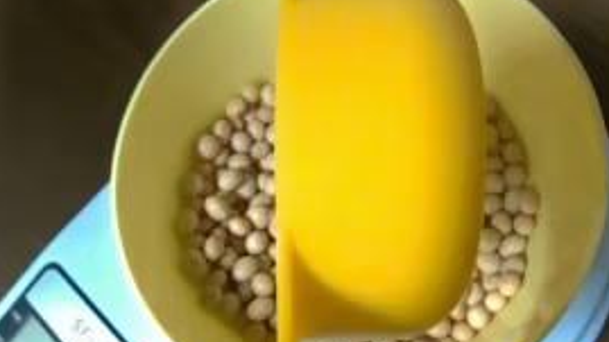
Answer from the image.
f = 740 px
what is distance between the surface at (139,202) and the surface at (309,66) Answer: ~10.4cm.
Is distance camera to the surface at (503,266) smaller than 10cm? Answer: No.
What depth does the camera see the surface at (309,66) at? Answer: ~10.1cm.
